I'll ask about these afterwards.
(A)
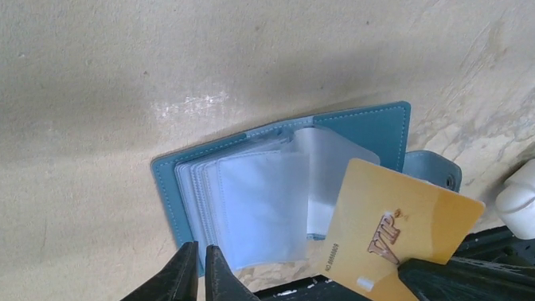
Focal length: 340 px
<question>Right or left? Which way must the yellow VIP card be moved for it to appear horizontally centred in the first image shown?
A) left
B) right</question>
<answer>A) left</answer>
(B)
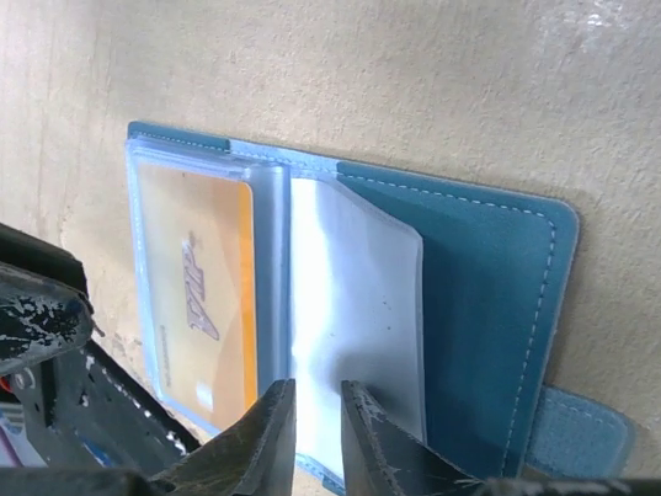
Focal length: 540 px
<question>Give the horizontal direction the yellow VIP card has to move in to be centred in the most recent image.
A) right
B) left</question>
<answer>A) right</answer>
